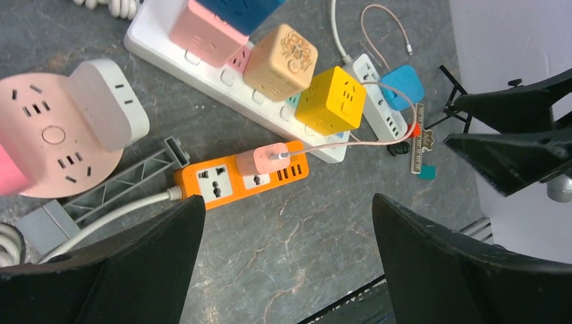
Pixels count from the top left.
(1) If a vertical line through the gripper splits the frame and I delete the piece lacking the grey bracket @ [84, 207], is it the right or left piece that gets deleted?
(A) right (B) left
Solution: (A) right
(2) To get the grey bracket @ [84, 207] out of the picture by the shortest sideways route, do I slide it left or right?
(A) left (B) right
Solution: (A) left
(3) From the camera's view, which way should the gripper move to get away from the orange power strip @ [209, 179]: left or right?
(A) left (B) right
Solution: (B) right
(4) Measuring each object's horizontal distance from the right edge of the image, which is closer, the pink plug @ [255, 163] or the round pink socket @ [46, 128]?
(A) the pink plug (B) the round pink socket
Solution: (A) the pink plug
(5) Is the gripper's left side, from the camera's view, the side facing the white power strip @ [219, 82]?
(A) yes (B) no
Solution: (A) yes
